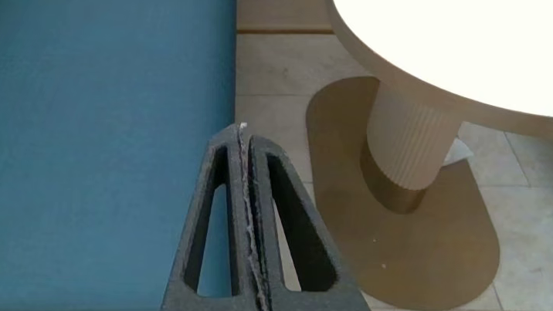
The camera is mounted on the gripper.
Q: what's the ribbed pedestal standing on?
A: a brown rounded base on the floor
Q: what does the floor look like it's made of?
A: tiles, by the look of it
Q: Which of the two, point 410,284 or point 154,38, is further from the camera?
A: Point 410,284.
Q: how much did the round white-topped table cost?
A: can't tell from the photo
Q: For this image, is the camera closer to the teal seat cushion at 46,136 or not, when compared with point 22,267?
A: No.
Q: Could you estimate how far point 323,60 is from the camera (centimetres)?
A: 161.4 cm.
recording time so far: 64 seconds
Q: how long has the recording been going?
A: 64 seconds
